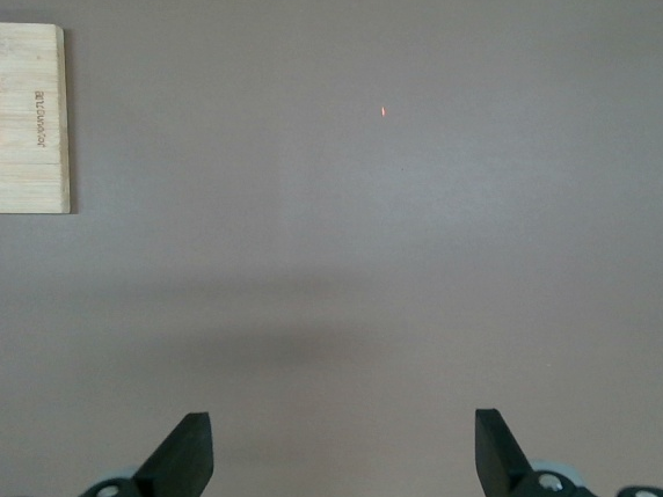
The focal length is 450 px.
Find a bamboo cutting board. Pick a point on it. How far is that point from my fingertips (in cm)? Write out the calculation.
Where the fingertips would meet: pixel (344, 418), depth ≈ 16.4 cm
Bamboo cutting board: pixel (35, 173), depth ≈ 57.8 cm
Ahead = object depth - fingertip depth = 57.8 - 16.4 = 41.4 cm
Right of the fingertips ≈ -43.0 cm
Down from the fingertips ≈ -16.7 cm
Distance = √(ahead² + right² + down²) = √(41.4² + (-43.0)² + (-16.7)²) = 62.0 cm
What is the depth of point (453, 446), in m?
0.626
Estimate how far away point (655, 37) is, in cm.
59.4
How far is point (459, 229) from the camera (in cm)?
60.8
